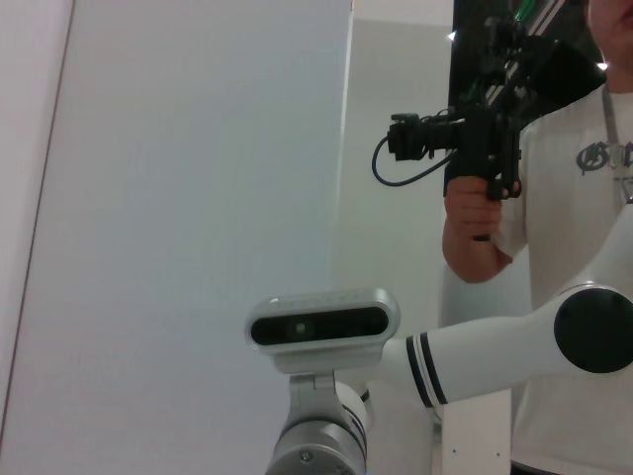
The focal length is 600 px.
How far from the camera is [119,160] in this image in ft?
2.622

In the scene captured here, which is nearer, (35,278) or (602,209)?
(35,278)

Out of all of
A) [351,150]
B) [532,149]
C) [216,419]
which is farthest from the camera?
[351,150]

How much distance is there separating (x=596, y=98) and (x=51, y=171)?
2.764 ft

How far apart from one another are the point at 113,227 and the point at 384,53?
146.1cm

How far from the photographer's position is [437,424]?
73.26 inches

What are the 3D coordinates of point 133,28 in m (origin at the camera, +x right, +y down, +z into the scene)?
(-0.239, -0.287, 0.820)

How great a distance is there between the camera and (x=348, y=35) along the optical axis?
831mm

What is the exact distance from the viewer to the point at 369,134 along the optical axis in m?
2.006

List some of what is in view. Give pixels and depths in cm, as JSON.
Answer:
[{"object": "person", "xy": [574, 198], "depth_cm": 97.2}]

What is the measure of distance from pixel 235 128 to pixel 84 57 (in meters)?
0.223

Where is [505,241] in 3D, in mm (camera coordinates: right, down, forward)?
(341, 2, 1056)

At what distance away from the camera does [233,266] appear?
30.99 inches

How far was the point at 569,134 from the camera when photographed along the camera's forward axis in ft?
3.320

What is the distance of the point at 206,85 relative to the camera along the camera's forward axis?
2.668ft

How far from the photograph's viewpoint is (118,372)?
76.7 cm

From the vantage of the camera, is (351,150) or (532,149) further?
(351,150)

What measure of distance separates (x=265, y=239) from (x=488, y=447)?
4.215ft
